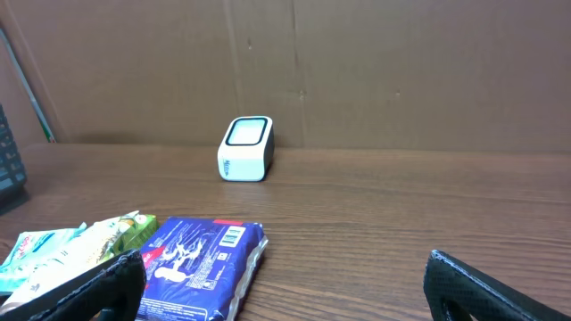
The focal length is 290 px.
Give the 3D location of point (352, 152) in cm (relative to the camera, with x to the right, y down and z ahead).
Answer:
(14.6, -1.3, 60.4)

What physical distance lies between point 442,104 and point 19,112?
1.172 metres

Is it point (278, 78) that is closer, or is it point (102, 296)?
point (102, 296)

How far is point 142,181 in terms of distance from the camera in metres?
0.588

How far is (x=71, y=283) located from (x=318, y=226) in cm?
35.4

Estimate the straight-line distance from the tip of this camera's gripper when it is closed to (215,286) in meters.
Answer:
0.191

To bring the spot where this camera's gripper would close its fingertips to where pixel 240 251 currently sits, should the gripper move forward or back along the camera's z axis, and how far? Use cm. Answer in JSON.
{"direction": "forward", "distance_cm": 20.3}

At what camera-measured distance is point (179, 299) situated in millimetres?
248

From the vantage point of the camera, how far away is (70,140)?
35.73 inches

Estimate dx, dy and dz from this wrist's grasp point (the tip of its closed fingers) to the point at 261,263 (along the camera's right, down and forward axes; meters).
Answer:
(-0.025, 0.092, 0.255)

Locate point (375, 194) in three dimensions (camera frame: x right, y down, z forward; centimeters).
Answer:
(14.6, 5.7, 45.8)

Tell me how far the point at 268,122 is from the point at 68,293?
51.7cm

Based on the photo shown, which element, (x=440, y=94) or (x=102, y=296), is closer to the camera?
(x=102, y=296)

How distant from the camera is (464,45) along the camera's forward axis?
489mm

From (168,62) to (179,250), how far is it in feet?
1.740

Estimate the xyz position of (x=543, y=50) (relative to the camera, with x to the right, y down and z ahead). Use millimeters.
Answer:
(419, -174, 461)

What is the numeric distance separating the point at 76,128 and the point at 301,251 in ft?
2.818

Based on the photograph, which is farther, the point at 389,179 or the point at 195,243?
the point at 389,179

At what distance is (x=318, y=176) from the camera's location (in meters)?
0.528

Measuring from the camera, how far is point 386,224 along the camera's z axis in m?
0.391

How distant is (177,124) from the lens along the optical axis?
748 millimetres

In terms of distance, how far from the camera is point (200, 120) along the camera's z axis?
72.1cm

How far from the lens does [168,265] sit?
0.905 feet

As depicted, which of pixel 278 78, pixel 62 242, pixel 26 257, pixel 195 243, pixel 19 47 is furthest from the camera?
pixel 19 47

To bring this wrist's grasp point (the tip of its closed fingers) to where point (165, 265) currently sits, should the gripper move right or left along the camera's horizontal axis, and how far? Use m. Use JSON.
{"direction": "left", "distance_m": 0.112}

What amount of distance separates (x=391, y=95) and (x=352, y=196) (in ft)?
0.755

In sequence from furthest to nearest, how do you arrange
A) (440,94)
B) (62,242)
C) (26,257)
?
(440,94) > (62,242) > (26,257)
